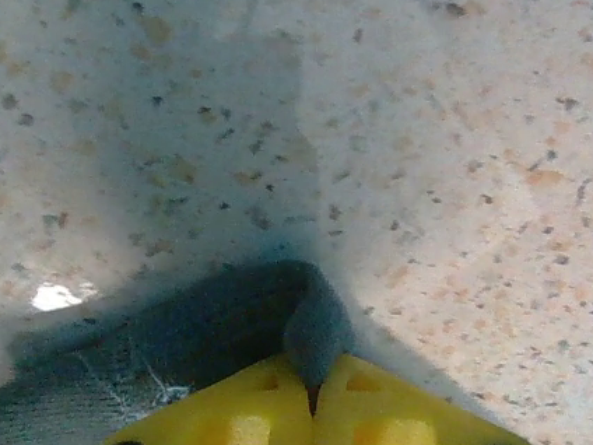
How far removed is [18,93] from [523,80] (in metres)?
0.079

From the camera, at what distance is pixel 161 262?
0.301 ft

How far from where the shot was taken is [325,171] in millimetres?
91

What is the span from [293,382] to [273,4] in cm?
5.4

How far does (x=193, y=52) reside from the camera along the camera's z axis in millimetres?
76

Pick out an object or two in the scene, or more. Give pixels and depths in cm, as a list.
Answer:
- grey t-shirt (309, 319): 9.6 cm

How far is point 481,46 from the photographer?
0.086 m

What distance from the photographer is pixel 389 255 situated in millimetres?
103

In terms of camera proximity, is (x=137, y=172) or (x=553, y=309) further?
(x=553, y=309)

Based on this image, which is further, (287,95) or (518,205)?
(518,205)

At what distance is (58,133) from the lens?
0.256 feet

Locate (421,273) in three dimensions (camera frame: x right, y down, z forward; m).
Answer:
(0.024, 0.010, 0.107)

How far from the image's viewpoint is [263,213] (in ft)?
0.300

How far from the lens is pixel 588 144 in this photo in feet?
0.329

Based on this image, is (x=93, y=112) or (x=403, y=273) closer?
(x=93, y=112)

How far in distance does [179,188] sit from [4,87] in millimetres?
28

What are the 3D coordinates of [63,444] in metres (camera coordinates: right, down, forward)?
(-0.041, 0.039, 0.100)

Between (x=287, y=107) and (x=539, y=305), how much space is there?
74 mm
